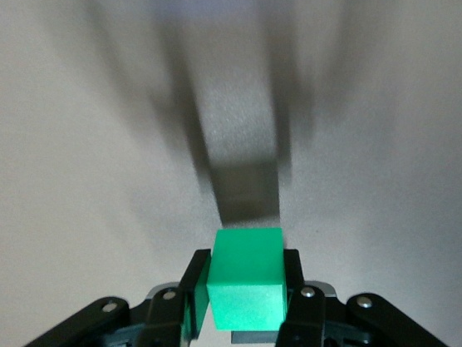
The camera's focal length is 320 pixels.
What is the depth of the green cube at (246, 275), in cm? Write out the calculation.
True span ~ 4.8 cm
Edge pixels: (246, 229), (246, 330)
Span in the image = 330 - 229 = 101 px
Distance from the camera = focal length * true span / span in the image = 320 * 4.8 / 101 = 15.2 cm
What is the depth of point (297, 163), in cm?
17.5
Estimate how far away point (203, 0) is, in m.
0.127
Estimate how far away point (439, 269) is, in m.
0.241
